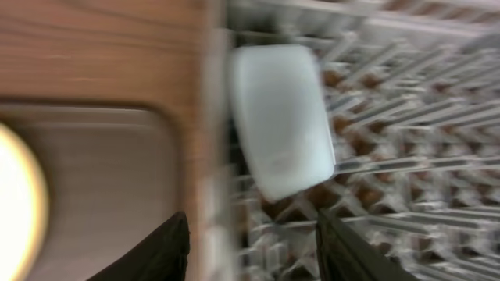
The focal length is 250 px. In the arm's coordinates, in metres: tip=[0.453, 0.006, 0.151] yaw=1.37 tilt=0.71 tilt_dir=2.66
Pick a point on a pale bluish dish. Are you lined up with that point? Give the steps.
Pale bluish dish: pixel (282, 117)
Going straight down, the gripper lands at: (213, 215)
Gap right in the image: about 0.035 m
Gap up in the image: about 0.066 m
Image right, in the arm's axes = (cos(yaw), sin(yaw)) = (cos(1.37), sin(1.37)) = (0.199, 0.980)
Image up, in the arm's axes = (-sin(yaw), cos(yaw)) = (-0.980, 0.199)
Move = gap right * image right + gap up * image up = 0.035 * (0.199, 0.980) + 0.066 * (-0.980, 0.199) = (-0.058, 0.047) m
New position = tip + move = (0.453, 0.006) + (-0.058, 0.047) = (0.395, 0.053) m
Distance to move = sqrt((-0.058)^2 + 0.047^2) = 0.075 m
Lined up (within 0.02 m)? 0.075 >= 0.02, so no
